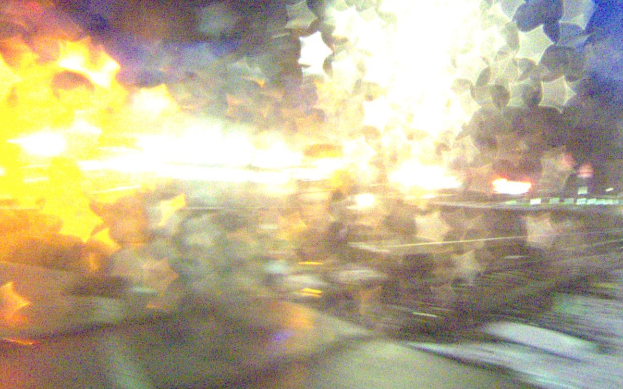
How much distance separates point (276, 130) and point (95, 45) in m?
11.5

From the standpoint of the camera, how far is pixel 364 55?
905cm

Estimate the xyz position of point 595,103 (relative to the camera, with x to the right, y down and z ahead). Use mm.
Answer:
(15775, -4827, 27129)

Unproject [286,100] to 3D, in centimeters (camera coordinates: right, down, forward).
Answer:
(-158, -599, 3419)

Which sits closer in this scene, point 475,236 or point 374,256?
point 374,256

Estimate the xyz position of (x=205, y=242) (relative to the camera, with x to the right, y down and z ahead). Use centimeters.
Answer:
(-144, 64, 731)

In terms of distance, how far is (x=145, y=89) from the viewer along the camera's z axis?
2973cm

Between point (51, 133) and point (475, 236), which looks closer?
point (51, 133)

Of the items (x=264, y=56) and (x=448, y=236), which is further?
(x=448, y=236)

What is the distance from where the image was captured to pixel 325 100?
40913mm

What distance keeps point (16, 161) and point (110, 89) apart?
81.1 ft

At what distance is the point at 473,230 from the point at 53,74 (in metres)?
22.3

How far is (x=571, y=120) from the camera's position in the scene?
2785cm

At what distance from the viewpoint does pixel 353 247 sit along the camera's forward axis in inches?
374

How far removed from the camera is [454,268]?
9672 millimetres

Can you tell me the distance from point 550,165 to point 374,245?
22265mm

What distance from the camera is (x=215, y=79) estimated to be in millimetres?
29506

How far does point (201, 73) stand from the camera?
28838 millimetres

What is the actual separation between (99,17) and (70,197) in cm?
3610

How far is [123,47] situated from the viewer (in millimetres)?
32706

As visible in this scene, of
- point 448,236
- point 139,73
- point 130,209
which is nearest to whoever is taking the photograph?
point 130,209

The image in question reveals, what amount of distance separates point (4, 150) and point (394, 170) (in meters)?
8.52

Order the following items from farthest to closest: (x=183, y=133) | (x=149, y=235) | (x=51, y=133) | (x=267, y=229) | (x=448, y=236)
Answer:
(x=183, y=133), (x=448, y=236), (x=267, y=229), (x=149, y=235), (x=51, y=133)
